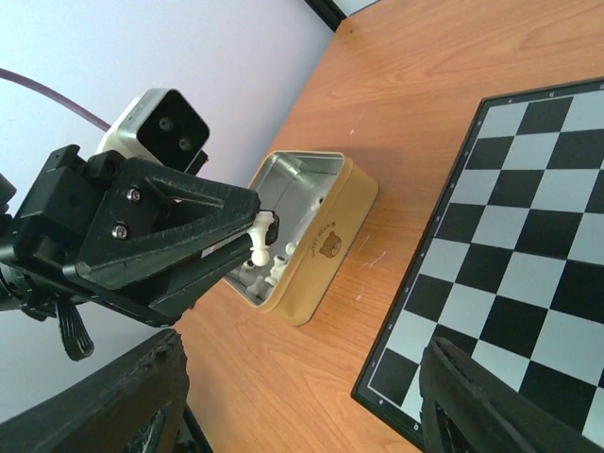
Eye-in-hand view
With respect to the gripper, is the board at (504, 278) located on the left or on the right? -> right
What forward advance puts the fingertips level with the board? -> 12.9 centimeters
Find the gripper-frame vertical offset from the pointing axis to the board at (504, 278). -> down: 7.0 centimeters
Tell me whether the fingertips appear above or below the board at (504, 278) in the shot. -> below
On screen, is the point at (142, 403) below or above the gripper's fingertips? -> below
